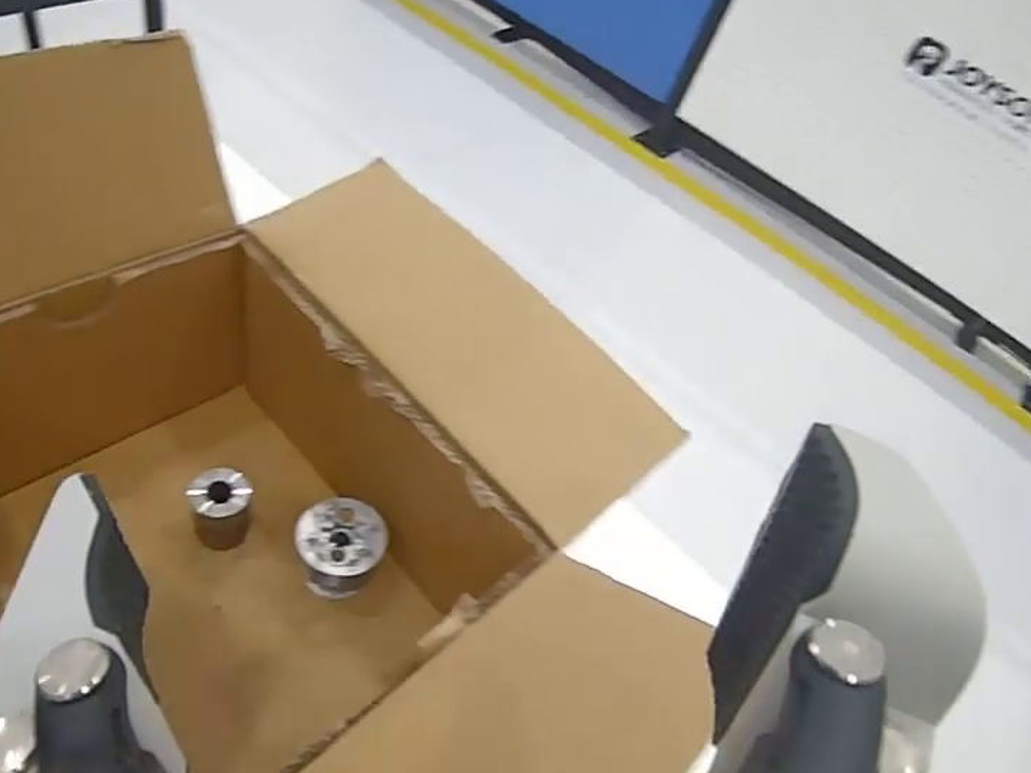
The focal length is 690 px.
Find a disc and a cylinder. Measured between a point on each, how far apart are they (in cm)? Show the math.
Disc: pixel (346, 544), depth ≈ 47.0 cm
Cylinder: pixel (220, 505), depth ≈ 45.2 cm
Gap in the image plane ≈ 8.4 cm
Depth gap = 47.0 - 45.2 = 1.8 cm
Total distance = √(gap in the image plane² + depth gap²) = √(8.4² + 1.8²) = 8.6 cm
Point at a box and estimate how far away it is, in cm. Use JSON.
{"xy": [10, 321], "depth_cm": 38.8}
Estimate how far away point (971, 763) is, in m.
1.298
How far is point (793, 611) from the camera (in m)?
0.080
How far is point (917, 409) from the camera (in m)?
1.914
